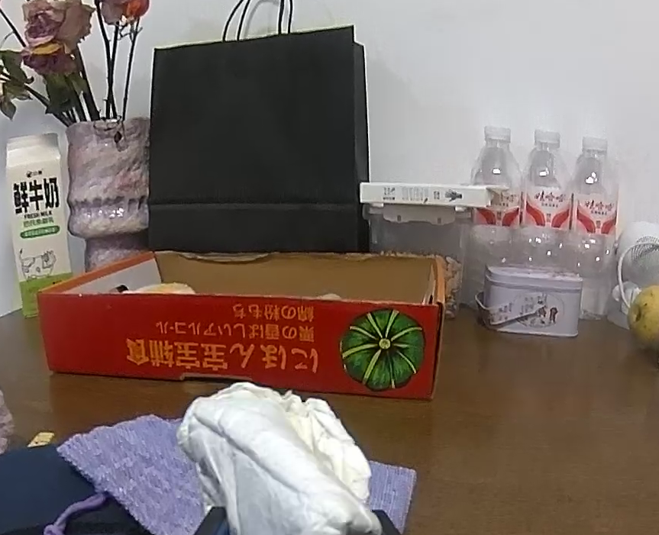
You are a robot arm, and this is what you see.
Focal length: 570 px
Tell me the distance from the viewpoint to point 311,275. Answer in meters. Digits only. 0.624
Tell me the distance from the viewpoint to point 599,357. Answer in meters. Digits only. 0.504
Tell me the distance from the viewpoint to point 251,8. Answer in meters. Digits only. 0.717
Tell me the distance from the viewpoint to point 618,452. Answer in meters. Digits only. 0.314
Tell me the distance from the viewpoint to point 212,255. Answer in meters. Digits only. 0.644
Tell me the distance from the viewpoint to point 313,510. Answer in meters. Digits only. 0.102
